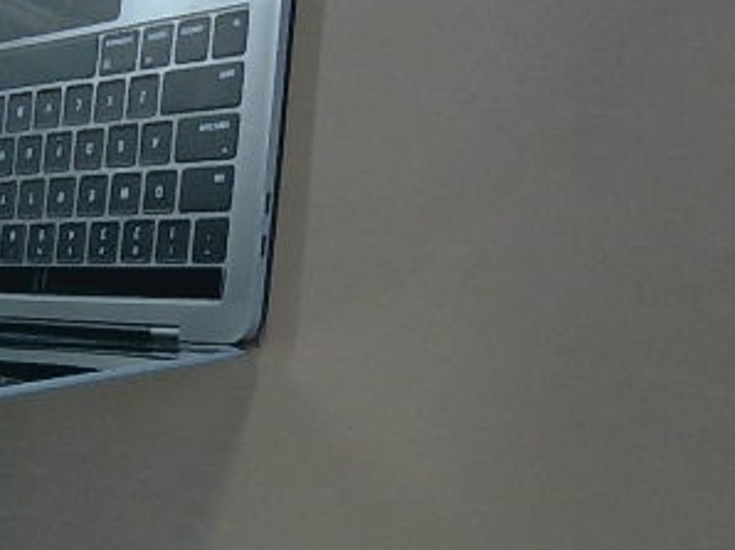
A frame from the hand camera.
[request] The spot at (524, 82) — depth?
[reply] about 0.343 m
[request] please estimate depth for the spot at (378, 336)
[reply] about 0.362 m
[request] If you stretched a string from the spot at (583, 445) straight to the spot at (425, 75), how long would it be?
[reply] about 0.128 m
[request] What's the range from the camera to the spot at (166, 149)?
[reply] about 0.420 m
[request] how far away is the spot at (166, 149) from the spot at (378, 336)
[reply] about 0.117 m
